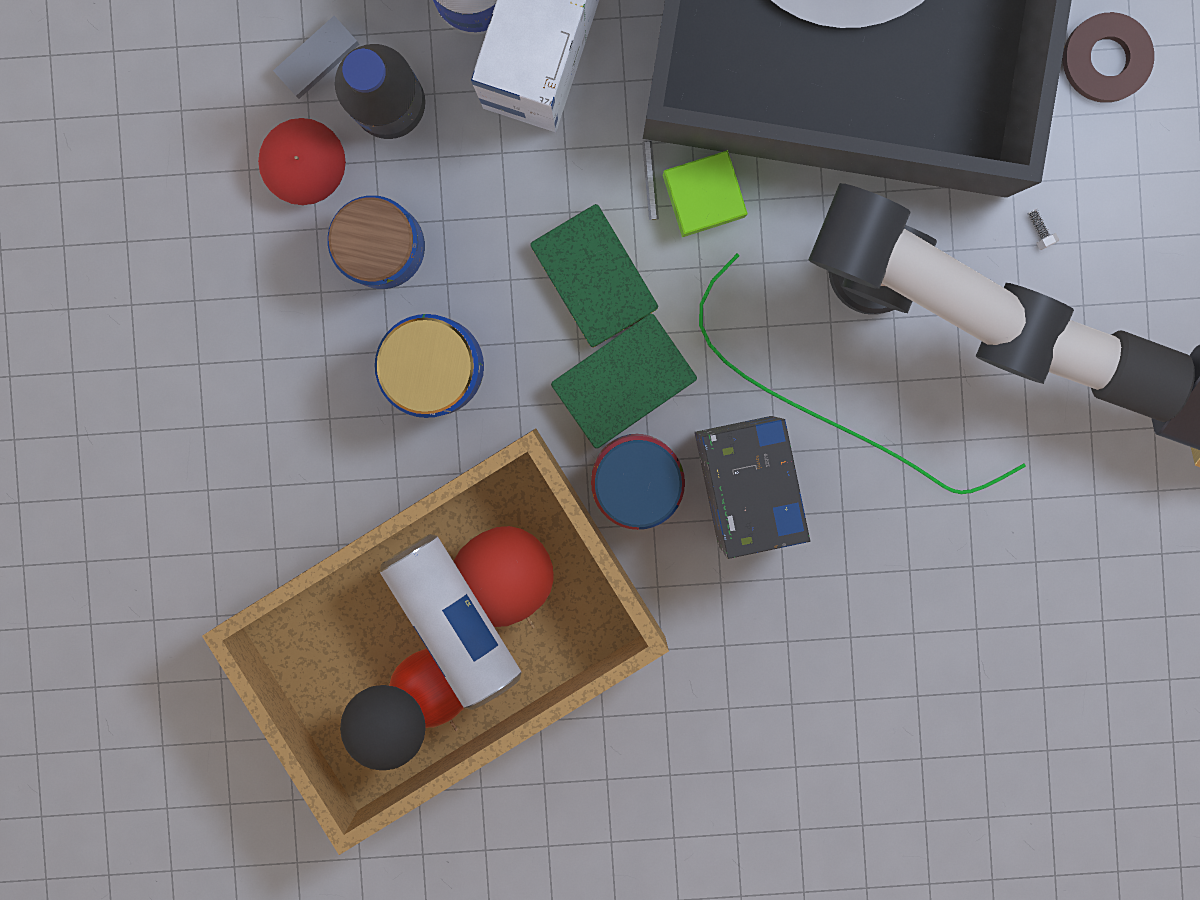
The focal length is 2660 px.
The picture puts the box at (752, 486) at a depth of 6.6 feet.
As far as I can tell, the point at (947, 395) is 7.1 feet from the camera.
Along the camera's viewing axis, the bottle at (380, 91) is 6.5 feet out.
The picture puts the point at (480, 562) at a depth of 6.9 feet.
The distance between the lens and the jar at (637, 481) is 6.8 feet.
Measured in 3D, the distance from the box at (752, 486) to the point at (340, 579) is 1.2 feet.
